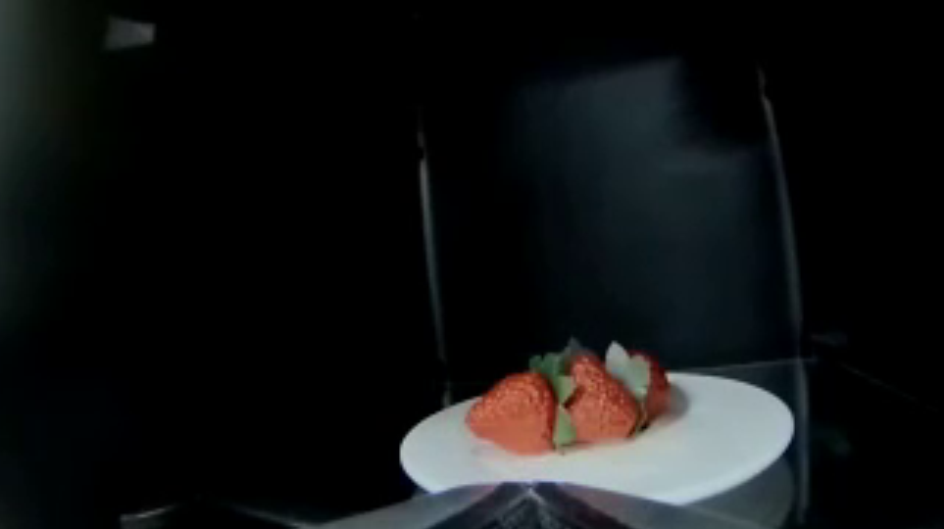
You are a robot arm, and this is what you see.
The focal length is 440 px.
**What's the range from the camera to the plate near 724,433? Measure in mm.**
About 153 mm.

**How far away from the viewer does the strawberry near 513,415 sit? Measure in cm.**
About 16.1 cm.

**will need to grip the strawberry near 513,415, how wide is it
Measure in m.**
About 0.028 m.

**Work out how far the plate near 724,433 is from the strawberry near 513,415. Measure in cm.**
About 8.0 cm.

